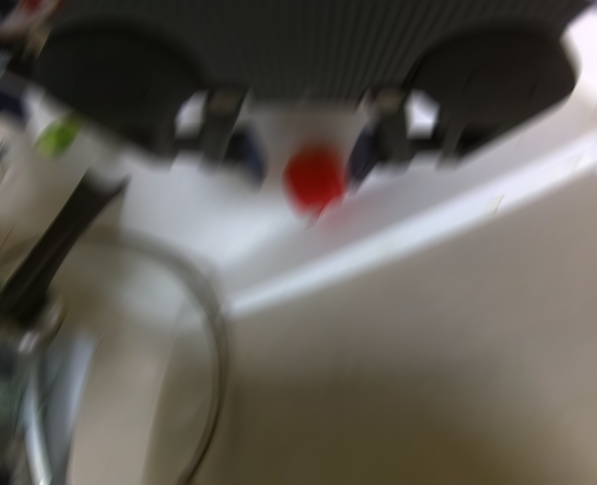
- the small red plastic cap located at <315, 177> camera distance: 15.7 centimetres
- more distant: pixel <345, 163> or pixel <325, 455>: Pixel <345, 163>
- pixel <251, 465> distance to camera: 12.9 centimetres
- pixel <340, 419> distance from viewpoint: 11.4 centimetres
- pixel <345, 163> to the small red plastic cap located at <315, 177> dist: 3.0 centimetres
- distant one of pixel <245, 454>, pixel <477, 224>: Pixel <245, 454>
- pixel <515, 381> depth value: 6.9 centimetres
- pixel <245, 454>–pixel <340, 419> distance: 7.8 centimetres
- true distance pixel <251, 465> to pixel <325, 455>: 5.9 centimetres
